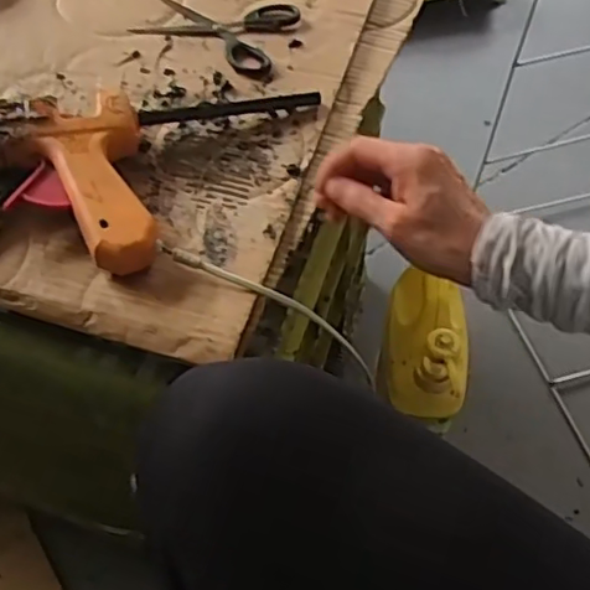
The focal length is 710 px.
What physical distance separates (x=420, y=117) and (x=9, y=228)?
806 millimetres

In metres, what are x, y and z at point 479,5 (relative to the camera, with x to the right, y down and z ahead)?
(0.311, -0.488, 1.241)

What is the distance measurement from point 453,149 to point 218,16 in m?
0.59

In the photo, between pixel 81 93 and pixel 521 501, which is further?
pixel 81 93

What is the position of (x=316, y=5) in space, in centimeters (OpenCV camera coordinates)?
(2.0, -26.7, 67.7)

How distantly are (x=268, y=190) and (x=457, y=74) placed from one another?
2.520 ft

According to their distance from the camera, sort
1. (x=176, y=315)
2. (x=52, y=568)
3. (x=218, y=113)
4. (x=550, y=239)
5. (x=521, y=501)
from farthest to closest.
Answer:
1. (x=52, y=568)
2. (x=218, y=113)
3. (x=176, y=315)
4. (x=550, y=239)
5. (x=521, y=501)

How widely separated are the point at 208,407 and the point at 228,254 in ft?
0.60

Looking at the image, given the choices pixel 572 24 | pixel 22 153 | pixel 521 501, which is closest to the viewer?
pixel 521 501

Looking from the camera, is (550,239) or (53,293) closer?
(550,239)

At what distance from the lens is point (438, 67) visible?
1.20 meters

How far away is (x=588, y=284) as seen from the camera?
40.0 centimetres

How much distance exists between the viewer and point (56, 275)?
1.618 feet

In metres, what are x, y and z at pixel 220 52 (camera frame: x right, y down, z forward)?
(-0.066, -0.211, 0.635)

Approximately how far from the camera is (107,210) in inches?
19.33

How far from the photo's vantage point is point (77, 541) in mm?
716

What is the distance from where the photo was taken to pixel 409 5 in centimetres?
69.6

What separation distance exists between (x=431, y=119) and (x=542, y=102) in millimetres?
182

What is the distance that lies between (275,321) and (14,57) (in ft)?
1.13

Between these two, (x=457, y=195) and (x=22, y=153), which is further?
(x=22, y=153)

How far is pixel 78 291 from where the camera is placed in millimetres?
487

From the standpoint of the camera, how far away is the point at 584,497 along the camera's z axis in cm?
76.9

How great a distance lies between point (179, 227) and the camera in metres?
0.53
